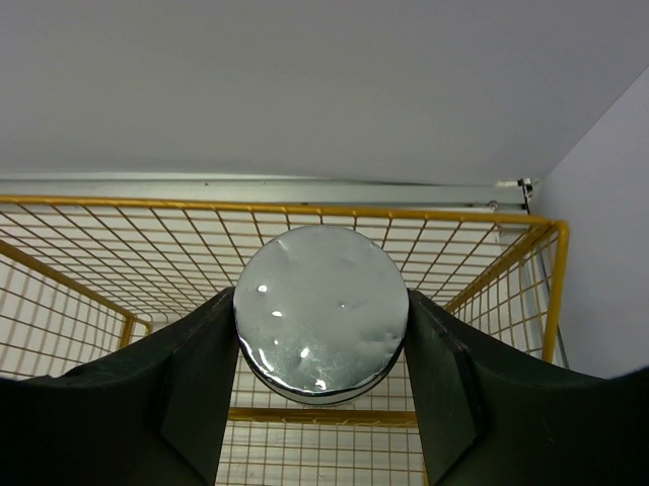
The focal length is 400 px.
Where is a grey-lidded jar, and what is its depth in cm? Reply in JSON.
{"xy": [320, 322], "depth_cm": 12.4}
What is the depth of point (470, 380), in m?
0.078
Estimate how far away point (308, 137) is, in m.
0.376
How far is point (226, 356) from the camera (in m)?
0.125
